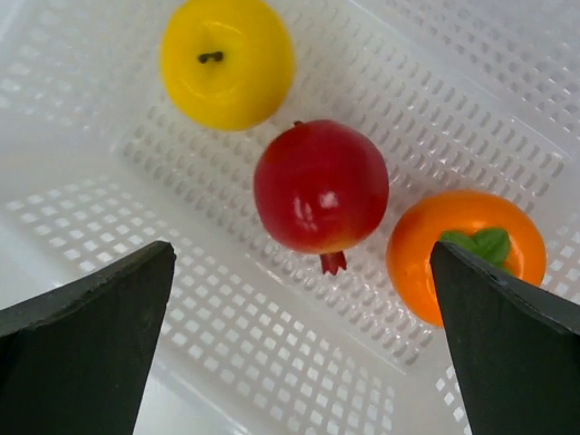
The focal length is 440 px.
To tow the red fruit at column 320, row 185 farther from the yellow fruit at column 226, row 47, which way should the robot drag it, left or right?
a. left b. right
Answer:
b
Working up from the photo's lower edge, would the red fruit at column 320, row 185 be met later than the yellow fruit at column 226, row 47?
a. yes b. no
Answer:
b
Would the red fruit at column 320, row 185 have to move leftward in the image to sit directly above or below the yellow fruit at column 226, row 47?
a. no b. yes
Answer:
b
